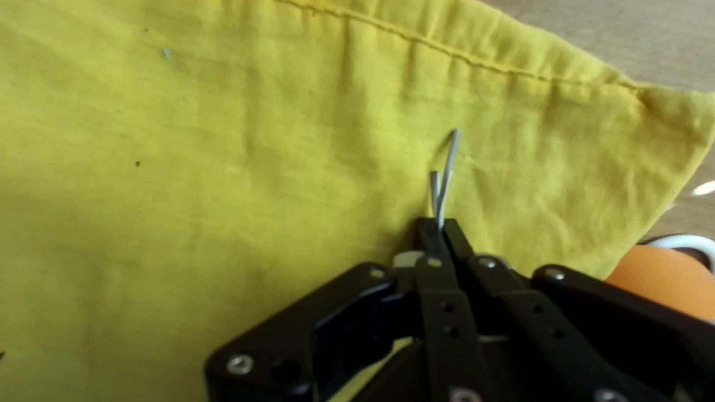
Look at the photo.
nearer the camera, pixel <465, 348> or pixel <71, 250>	pixel <465, 348>
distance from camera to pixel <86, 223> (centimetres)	14.1
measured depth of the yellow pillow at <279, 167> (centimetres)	15.1
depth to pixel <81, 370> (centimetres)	14.4
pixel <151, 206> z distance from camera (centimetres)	14.4
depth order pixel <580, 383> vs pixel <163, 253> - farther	pixel <163, 253>
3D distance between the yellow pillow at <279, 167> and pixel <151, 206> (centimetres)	4.7
